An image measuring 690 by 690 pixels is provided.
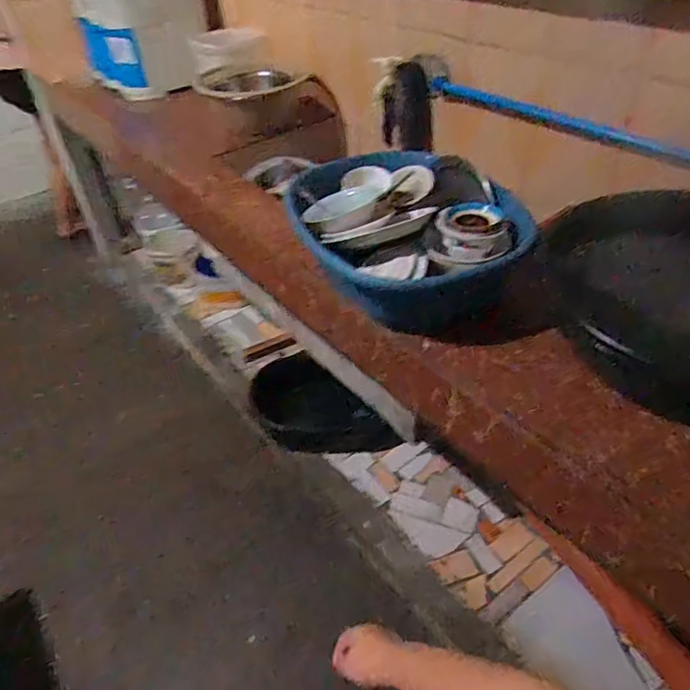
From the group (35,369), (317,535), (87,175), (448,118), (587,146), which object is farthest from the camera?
(87,175)

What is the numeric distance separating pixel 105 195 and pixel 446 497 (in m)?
1.777

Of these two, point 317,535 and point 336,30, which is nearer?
point 336,30

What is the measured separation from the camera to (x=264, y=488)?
172.6cm

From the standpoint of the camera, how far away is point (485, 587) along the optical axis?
4.354 feet

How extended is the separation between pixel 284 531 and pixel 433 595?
50.4 centimetres

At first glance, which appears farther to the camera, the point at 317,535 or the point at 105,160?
the point at 105,160

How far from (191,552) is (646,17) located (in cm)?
171.9

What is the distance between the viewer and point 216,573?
148.2cm

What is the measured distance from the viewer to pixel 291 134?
1.620 m

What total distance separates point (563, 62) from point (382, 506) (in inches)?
44.44

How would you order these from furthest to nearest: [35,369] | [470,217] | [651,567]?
[35,369] → [470,217] → [651,567]

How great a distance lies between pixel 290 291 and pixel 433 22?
2.444ft

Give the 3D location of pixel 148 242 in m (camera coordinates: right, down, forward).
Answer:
(-0.816, -0.426, 2.227)

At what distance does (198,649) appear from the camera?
140.8cm

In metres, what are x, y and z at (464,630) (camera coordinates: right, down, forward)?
(0.294, 0.701, 1.319)

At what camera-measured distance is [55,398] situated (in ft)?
6.599

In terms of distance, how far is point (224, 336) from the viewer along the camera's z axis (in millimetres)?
2076

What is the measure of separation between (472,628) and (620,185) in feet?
3.478

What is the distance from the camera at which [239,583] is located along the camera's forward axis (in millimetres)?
1521

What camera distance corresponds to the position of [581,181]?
1.114m

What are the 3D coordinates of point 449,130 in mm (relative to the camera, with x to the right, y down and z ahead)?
(252, -517, 1290)
